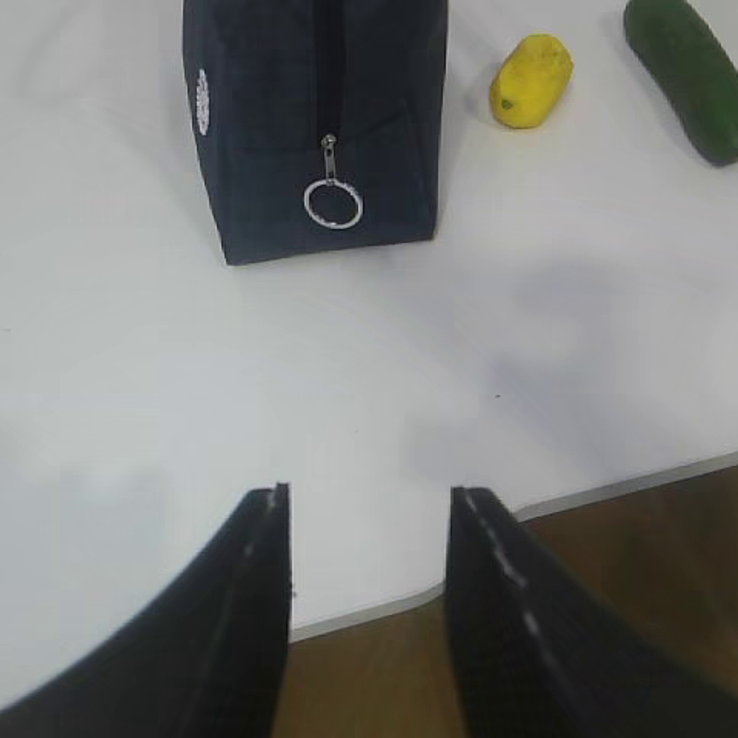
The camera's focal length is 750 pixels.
After spinning the image half a turn, is the lemon near (x=532, y=80) on the right-hand side? No.
If the camera swivels sideways, in which direction, right or left, is the lemon near (x=532, y=80) lost before it is ever centred? Left.
